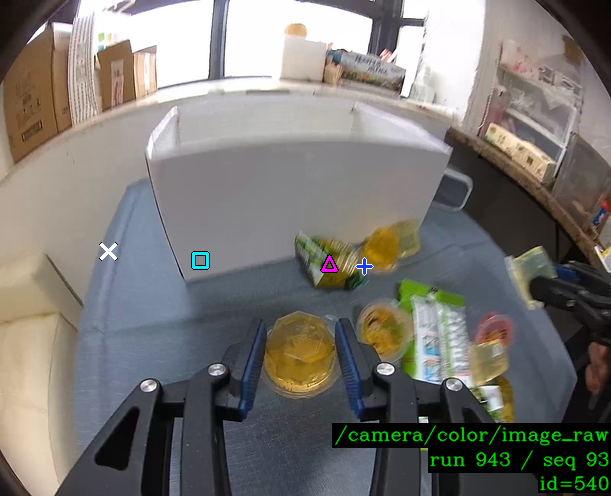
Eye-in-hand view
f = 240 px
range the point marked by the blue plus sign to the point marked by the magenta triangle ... 0.060 m.
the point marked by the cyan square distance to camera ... 0.183 m.
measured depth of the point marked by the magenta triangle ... 0.186 m.
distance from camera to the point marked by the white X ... 0.207 m.
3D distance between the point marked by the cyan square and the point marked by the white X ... 0.146 m.
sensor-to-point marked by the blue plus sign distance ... 0.229 m.
